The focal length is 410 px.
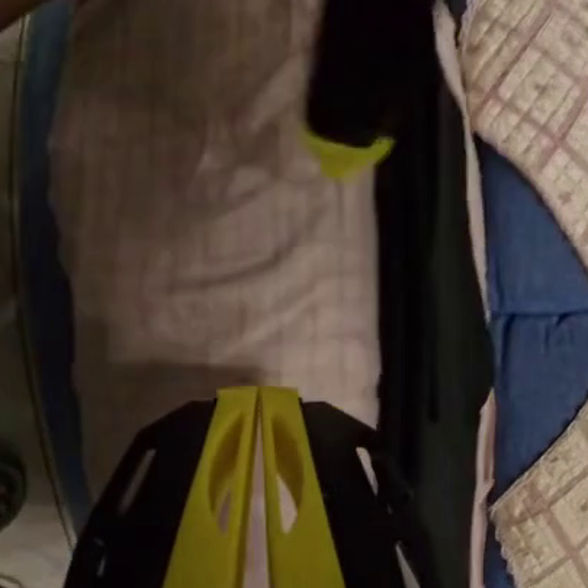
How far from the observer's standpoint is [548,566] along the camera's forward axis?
85.3 cm

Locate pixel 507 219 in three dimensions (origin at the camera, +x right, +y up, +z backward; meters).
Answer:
(0.538, 0.210, -0.978)

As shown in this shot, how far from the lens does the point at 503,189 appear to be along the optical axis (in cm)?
97.6

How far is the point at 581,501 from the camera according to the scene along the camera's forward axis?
0.86m

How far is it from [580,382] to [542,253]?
34.9 centimetres

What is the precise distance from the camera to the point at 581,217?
0.91m

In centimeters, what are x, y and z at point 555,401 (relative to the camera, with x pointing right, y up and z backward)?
(68.8, -24.3, -91.9)

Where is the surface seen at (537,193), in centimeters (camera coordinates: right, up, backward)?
(60.3, 27.9, -93.2)

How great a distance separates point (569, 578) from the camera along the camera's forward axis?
0.84 metres

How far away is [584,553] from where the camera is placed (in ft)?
2.76

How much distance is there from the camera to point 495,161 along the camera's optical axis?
97.9 cm

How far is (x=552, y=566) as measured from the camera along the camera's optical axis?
85.1 centimetres

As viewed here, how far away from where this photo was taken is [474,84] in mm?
968

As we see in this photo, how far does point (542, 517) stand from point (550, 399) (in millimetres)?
327
